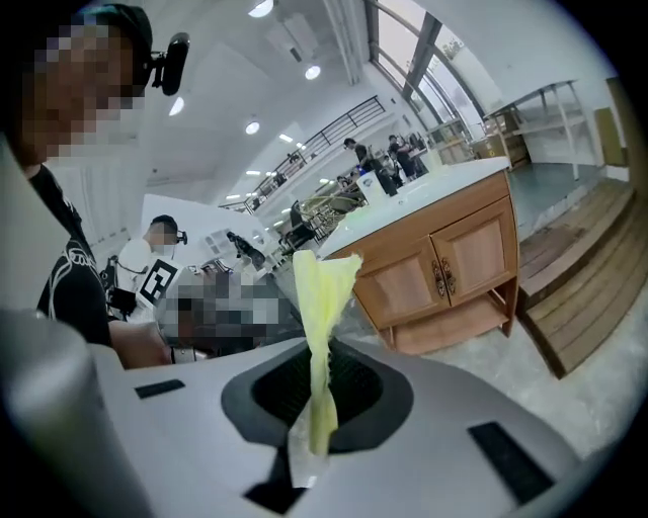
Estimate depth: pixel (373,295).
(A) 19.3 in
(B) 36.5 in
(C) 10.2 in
A
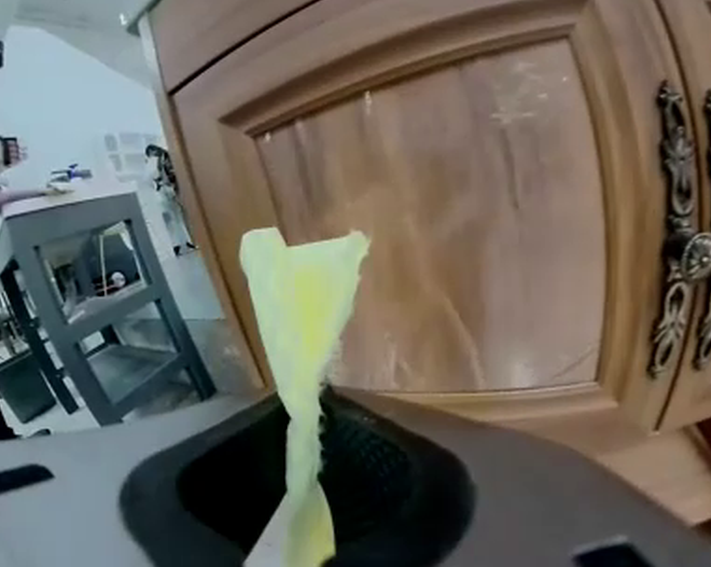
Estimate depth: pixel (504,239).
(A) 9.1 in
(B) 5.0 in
B
